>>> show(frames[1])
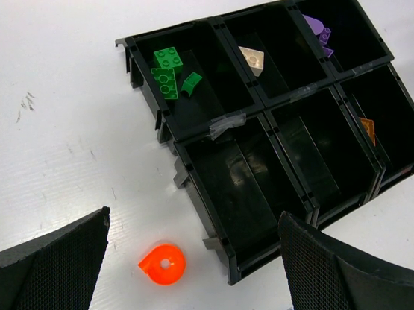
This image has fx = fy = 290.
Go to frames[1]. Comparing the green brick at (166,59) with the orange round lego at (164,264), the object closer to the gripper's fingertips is the orange round lego.
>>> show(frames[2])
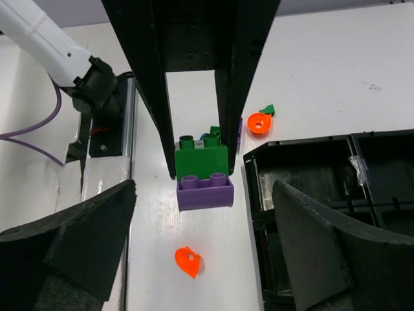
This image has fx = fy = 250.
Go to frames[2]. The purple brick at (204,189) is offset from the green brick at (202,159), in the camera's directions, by 0.1 inches to the right, 0.6 inches down and 0.5 inches back.
